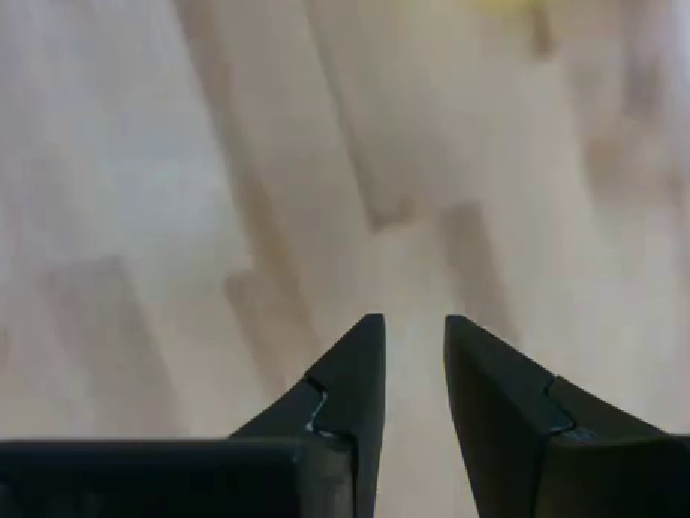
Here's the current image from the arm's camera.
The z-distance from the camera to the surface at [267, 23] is 7 inches.
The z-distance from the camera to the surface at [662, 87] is 7 inches.
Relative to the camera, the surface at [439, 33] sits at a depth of 7 inches.
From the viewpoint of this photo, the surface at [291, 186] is 7 inches away.
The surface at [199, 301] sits 7 inches from the camera.
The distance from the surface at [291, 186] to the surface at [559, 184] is 4 inches.
